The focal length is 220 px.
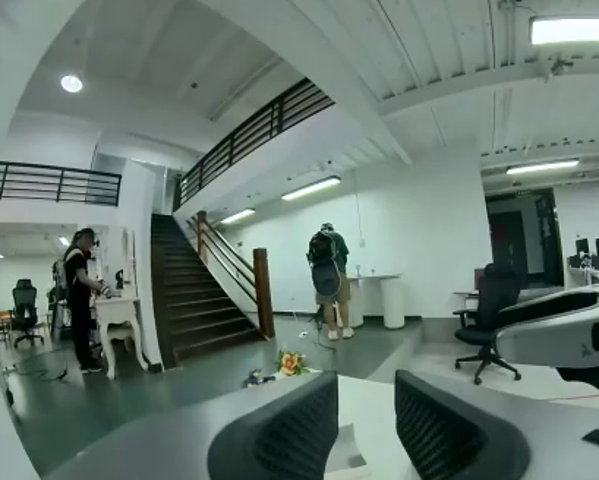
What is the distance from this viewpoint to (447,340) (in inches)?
92.88

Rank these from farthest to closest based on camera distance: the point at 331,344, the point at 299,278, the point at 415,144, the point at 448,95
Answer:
the point at 299,278 > the point at 415,144 > the point at 331,344 > the point at 448,95

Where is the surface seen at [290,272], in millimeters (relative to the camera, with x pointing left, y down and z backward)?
(183, 642, -4389)

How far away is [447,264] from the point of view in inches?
99.01

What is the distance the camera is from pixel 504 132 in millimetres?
2087

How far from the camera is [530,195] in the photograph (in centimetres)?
311.6

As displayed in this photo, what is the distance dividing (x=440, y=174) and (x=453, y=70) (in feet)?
5.024

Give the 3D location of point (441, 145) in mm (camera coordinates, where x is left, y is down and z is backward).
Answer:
(-1990, -1470, -2707)

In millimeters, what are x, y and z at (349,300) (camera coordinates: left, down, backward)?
(-651, 825, -2865)

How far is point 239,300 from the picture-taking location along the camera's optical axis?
12.341 ft

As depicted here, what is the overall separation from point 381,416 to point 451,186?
10.216ft

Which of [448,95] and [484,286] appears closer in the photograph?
[448,95]

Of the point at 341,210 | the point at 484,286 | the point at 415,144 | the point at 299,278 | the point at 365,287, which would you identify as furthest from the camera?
the point at 299,278

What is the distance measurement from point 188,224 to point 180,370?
3892mm

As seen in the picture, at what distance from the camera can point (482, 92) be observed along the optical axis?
141.8 cm

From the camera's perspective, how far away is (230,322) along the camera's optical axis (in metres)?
3.157

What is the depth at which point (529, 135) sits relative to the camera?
1.957 metres

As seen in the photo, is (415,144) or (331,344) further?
(415,144)

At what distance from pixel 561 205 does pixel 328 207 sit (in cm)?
500.2

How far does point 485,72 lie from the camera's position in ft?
4.303

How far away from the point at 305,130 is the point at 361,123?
960mm

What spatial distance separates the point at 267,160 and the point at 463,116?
2.761 m

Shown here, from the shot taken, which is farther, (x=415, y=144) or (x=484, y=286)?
(x=415, y=144)
